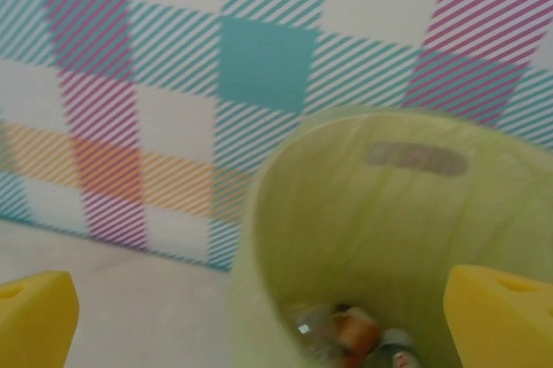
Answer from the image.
### If the white cap at [395, 336] were slid left in the camera's view with the gripper held still, would the two get closer?
yes

### From the camera's view, is it false that the white cap at [395, 336] is to the right of the gripper?
no

